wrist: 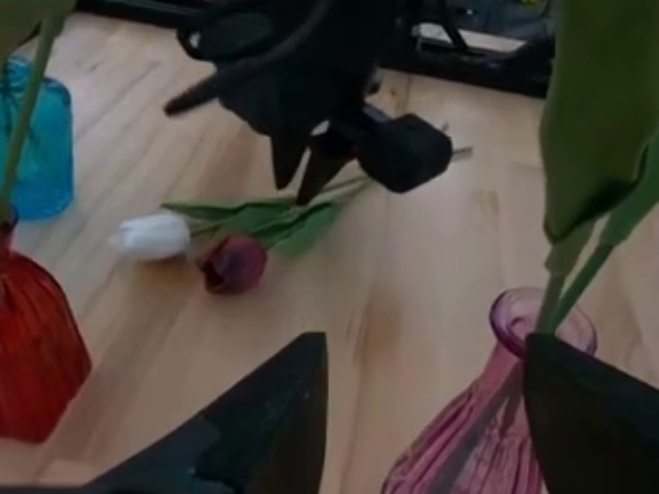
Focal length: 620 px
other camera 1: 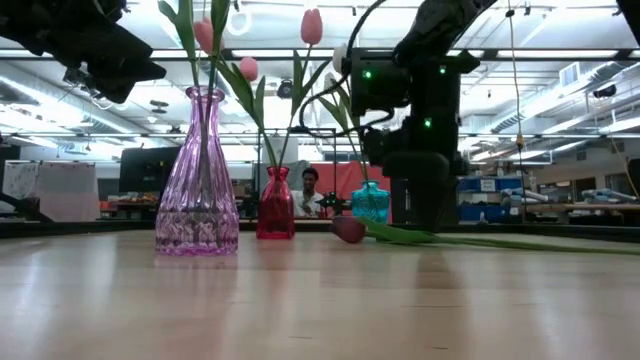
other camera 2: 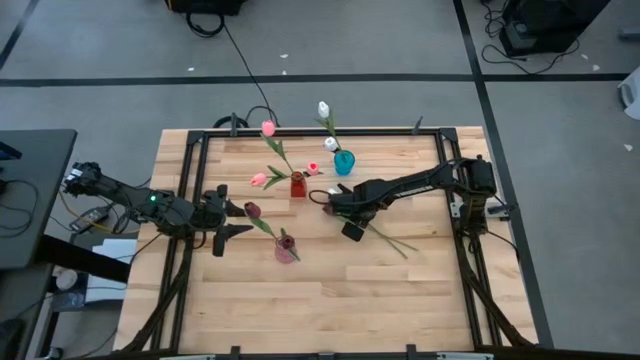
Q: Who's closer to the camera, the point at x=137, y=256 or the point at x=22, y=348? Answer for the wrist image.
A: The point at x=22, y=348 is closer to the camera.
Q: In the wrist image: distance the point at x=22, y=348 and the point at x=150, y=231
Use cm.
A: ~12.9 centimetres
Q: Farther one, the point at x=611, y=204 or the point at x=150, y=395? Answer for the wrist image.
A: That would be the point at x=150, y=395.
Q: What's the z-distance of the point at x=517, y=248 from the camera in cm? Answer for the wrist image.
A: 47.1 centimetres from the camera.
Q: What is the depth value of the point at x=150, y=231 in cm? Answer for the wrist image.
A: Looks like 40.5 centimetres.
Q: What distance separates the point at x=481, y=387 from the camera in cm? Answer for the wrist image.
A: Roughly 21.4 centimetres.
